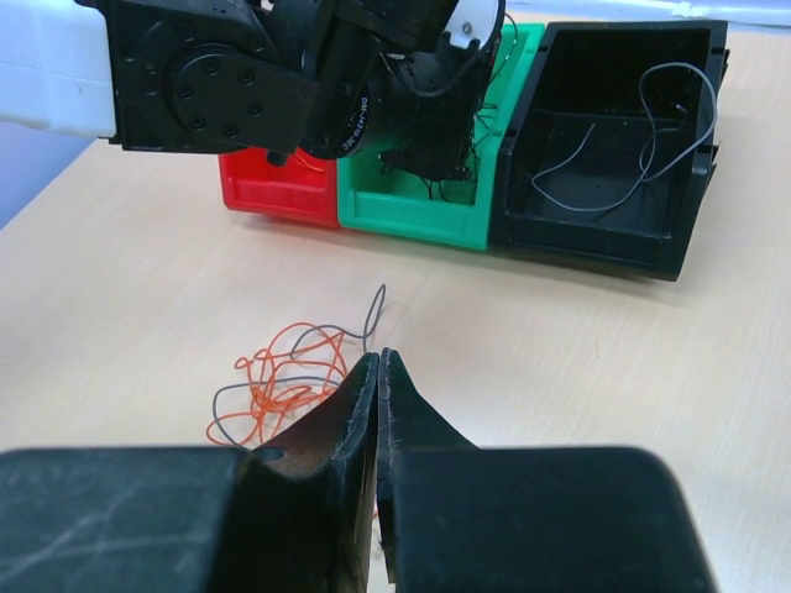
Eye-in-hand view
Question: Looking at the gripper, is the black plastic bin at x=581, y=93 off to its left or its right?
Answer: Right, judging by the image.

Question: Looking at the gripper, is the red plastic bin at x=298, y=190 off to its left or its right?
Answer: Left, judging by the image.

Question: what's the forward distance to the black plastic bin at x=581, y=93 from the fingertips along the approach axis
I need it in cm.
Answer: Close to 30.1 centimeters.

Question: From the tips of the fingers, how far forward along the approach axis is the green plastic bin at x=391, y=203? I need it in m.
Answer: Around 0.206 meters forward.

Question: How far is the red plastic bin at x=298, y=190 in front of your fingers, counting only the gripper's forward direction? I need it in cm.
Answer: Approx. 23.9 centimeters.

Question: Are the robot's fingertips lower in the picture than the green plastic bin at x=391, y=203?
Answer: Yes.

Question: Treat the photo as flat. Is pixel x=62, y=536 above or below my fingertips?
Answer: Pixel x=62, y=536 appears below the fingertips in the photo.

